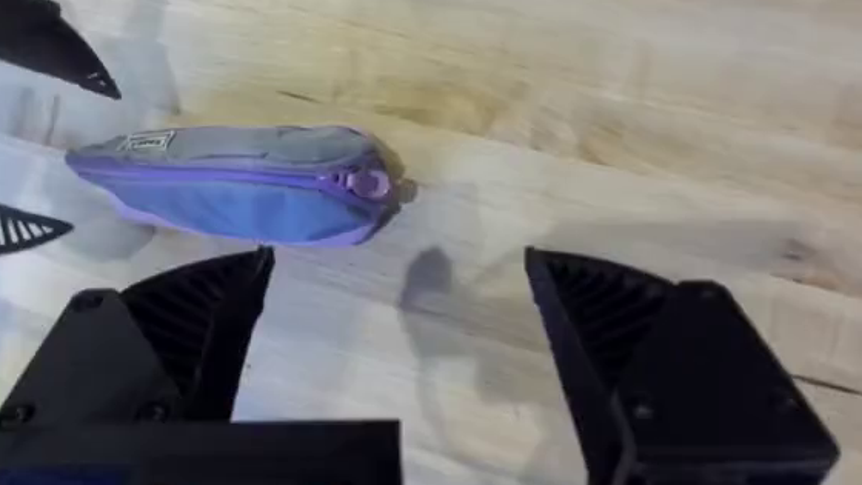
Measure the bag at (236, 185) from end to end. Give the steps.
True size ≈ 19.6 cm
Edge pixels: (99, 185), (393, 185)
Size in pixels = 393 - 99 = 294 px
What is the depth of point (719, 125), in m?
0.380
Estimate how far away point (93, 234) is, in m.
0.470
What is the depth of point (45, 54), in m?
0.368
